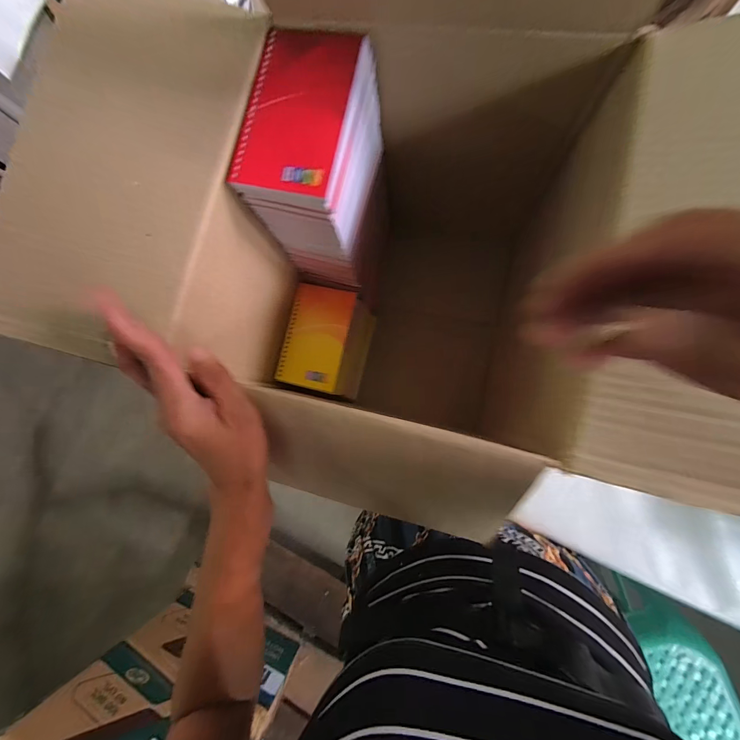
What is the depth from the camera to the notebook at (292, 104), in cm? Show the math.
Edges: (333, 31), (286, 193)
Actual span across the line of sight: about 13.4 cm
Span in the image = sqrt((333 - 286)^2 + (193 - 31)^2) = 169 px
Focal length: about 340 px
Distance from the camera = focal length * actual span / span in the image = 340 * 13.4 / 169 = 27.0 cm
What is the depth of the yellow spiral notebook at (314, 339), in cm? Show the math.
Edges: (326, 287), (303, 389)
Actual span across the line of sight: about 13.4 cm
Span in the image = sqrt((326 - 303)^2 + (389 - 287)^2) = 105 px
Distance from the camera = focal length * actual span / span in the image = 340 * 13.4 / 105 = 43.4 cm
